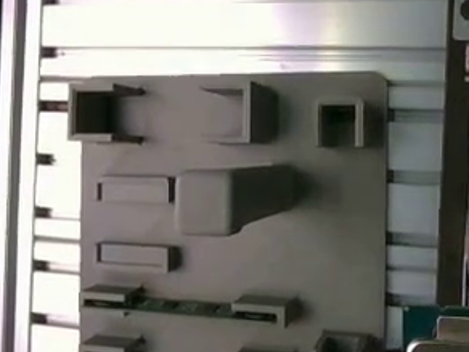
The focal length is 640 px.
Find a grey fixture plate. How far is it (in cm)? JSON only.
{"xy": [305, 261], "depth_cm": 41.0}
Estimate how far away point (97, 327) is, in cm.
44.4
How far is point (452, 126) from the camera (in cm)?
37.8
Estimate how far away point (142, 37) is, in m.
0.448
